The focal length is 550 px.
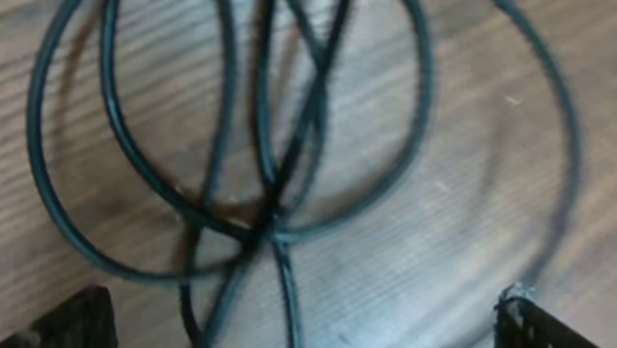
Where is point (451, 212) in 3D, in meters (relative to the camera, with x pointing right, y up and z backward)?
(0.055, -0.015, -0.212)

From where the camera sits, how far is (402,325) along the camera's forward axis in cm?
21.8

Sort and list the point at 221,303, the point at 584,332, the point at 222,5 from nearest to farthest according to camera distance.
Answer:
the point at 222,5 < the point at 221,303 < the point at 584,332

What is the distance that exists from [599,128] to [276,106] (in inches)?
5.07

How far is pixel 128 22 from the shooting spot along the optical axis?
0.18m

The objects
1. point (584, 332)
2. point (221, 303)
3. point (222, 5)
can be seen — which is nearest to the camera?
point (222, 5)

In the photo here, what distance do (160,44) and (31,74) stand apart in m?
0.04

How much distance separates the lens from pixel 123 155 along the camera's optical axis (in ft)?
0.62

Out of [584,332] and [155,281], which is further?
[584,332]

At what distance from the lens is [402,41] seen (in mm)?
196

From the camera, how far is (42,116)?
183mm

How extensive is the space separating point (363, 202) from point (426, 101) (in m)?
0.04

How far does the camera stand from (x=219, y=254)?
0.661 ft

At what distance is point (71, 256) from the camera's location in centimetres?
19.4

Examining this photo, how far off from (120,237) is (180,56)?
67mm

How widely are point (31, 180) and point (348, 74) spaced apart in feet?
0.38

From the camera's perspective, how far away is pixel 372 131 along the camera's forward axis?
20.1 centimetres

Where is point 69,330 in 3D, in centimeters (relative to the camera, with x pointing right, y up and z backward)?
(-3.4, -2.2, -8.1)

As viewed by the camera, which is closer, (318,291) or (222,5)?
(222,5)

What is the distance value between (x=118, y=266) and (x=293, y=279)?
63 millimetres

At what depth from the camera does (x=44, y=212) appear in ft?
0.62

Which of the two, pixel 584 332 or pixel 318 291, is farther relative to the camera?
pixel 584 332

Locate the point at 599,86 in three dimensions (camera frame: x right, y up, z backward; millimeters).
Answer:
(115, 34, -211)
